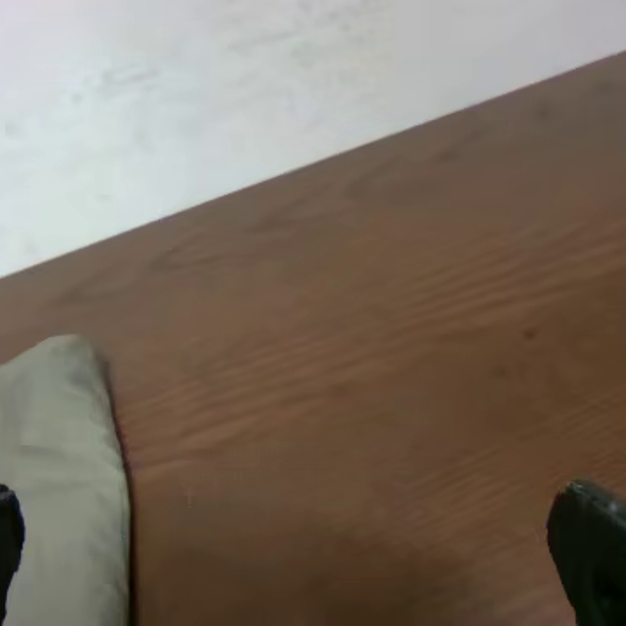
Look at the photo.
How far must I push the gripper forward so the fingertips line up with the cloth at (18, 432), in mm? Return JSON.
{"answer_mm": 201}
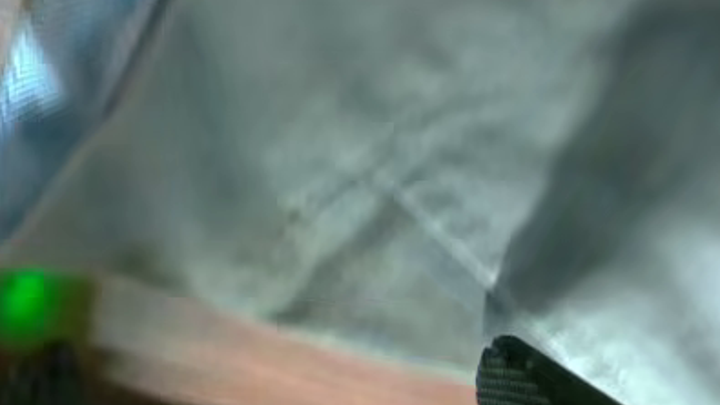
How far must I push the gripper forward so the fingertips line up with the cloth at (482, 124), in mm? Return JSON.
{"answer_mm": 28}
